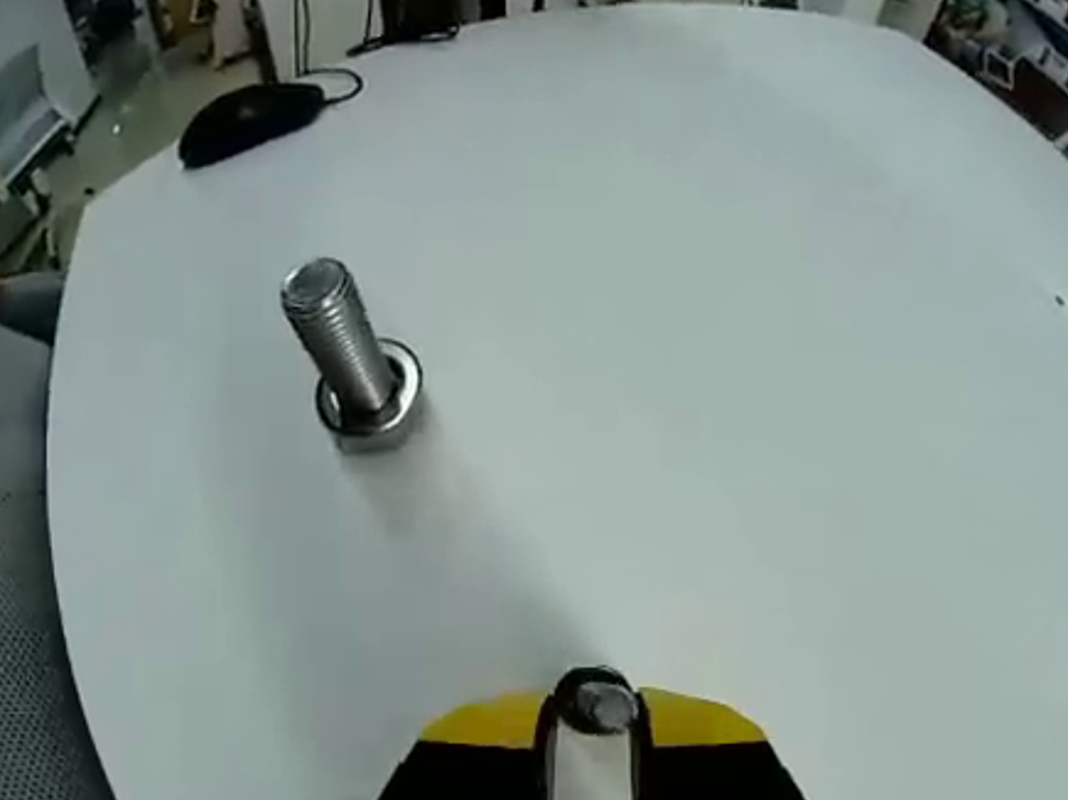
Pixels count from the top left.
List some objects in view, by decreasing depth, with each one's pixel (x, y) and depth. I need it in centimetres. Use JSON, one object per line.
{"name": "black computer mouse", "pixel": [236, 121], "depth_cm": 23.0}
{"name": "silver metal bolt", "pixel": [369, 391], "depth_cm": 14.3}

